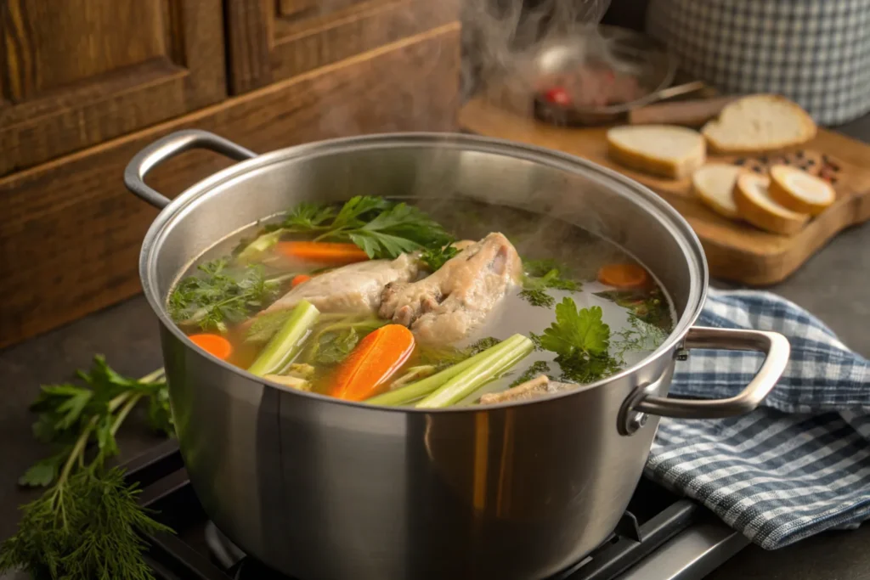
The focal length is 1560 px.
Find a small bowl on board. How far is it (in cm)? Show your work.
Pixel: (603, 58)
Opposite edges: (535, 81), (702, 83)
Apparent size = sqrt((702 - 535)^2 + (83 - 81)^2) = 167 px
Real size: about 12.4 cm
Depth = focal length * real size / apparent size = 1560 * 12.4 / 167 = 115.8 cm
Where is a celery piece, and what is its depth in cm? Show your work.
Pixel: (430, 382)
Opposite edges: (369, 402), (518, 335)
Apparent size = sqrt((518 - 369)^2 + (402 - 335)^2) = 163 px
Real size: about 7.5 cm
Depth = focal length * real size / apparent size = 1560 * 7.5 / 163 = 71.8 cm
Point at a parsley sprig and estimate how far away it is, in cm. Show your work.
Pixel: (358, 227)
Opposite edges: (241, 251), (441, 227)
Apparent size = sqrt((441 - 241)^2 + (251 - 227)^2) = 201 px
Real size: about 10.5 cm
Depth = focal length * real size / apparent size = 1560 * 10.5 / 201 = 81.5 cm
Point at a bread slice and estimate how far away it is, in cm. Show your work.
Pixel: (759, 125)
Opposite edges: (701, 132), (811, 119)
Apparent size = sqrt((811 - 701)^2 + (132 - 119)^2) = 111 px
Real size: about 7.8 cm
Depth = focal length * real size / apparent size = 1560 * 7.8 / 111 = 109.6 cm
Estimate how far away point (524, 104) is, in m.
1.144
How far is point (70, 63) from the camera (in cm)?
84.4
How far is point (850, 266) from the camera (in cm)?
100.9
